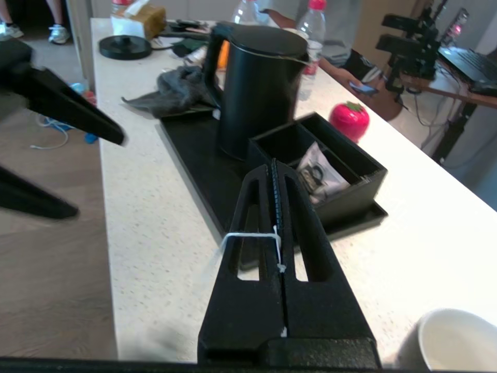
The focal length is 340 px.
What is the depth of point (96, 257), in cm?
139.0
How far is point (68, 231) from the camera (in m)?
1.477
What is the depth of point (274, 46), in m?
0.479
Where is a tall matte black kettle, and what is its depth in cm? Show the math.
Position in the image: (257, 100)
Edge pixels: (234, 157), (264, 26)
Span in pixels = √((264 - 234)² + (157 - 26)²) = 134 px
Actual span ≈ 21.0 cm
Depth = focal length × actual span / span in pixels = 340 × 21.0 / 134 = 53.3 cm
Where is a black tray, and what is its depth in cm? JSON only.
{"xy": [215, 171], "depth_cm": 53.4}
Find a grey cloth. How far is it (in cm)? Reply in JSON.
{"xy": [181, 94], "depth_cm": 69.1}
